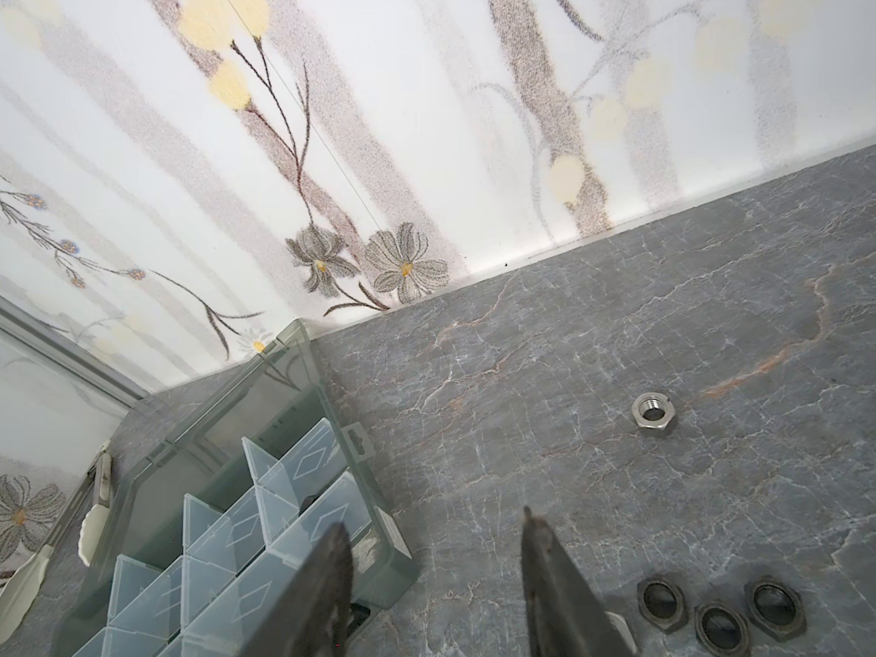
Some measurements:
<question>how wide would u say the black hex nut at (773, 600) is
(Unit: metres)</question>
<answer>about 0.023 m</answer>
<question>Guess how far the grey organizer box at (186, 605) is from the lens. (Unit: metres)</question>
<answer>about 0.299 m</answer>
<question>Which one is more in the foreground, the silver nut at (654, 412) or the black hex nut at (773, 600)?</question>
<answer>the black hex nut</answer>
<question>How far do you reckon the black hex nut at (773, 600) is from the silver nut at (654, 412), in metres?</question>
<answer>about 0.105 m</answer>
